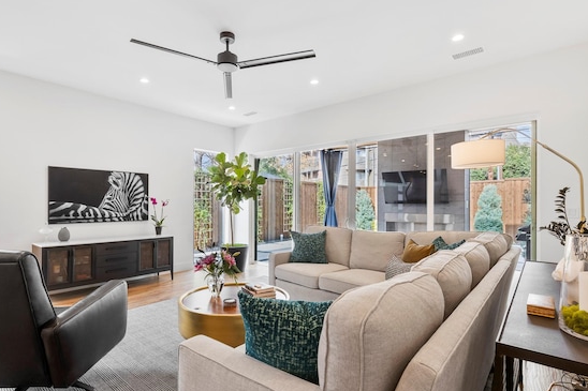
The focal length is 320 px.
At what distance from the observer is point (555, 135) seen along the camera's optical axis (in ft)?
11.5

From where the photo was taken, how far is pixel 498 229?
3909 mm

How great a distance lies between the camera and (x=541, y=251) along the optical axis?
11.7ft

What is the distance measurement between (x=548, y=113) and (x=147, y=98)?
5034mm

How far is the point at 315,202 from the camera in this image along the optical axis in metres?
5.74

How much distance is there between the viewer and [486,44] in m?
3.36

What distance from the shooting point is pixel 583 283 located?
116 centimetres

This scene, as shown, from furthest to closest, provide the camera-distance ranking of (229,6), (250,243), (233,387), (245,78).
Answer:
(250,243) → (245,78) → (229,6) → (233,387)

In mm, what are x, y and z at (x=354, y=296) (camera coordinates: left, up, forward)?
(-168, -284, 913)

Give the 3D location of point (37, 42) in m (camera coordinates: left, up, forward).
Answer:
(2.54, 1.51, 3.10)

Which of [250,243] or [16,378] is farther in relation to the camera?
[250,243]

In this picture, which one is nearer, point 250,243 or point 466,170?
point 466,170

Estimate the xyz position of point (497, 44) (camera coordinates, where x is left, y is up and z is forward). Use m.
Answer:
(-1.99, 1.49, 3.37)

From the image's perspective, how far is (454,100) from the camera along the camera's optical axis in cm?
413

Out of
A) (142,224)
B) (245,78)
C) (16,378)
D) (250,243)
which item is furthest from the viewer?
(250,243)

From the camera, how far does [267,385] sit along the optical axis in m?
0.99

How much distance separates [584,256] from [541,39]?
9.63 feet

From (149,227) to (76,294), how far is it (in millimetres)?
1458

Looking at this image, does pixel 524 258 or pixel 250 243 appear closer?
pixel 524 258

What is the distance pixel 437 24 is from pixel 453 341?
2.88 m

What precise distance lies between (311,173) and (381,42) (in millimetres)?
2851

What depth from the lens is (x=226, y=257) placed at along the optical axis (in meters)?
2.61

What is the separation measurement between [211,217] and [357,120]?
3331 mm
